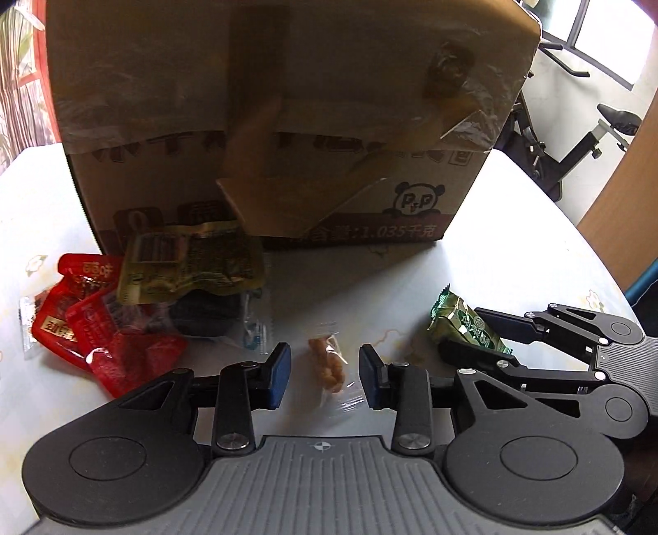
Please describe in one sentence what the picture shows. Black gripper jaws are positioned over a pale table holding a cardboard box and several small packaged items, with an exercise bike in the background.
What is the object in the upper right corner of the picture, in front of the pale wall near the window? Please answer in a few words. An exercise bike.
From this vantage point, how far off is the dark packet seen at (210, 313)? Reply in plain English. Somewhere near 0.162 meters.
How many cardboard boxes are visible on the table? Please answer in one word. One.
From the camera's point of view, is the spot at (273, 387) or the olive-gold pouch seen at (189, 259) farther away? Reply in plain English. I'd go with the olive-gold pouch seen at (189, 259).
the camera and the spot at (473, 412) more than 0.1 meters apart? No.
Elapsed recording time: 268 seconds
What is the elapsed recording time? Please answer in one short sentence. The elapsed recording time is 268 seconds.
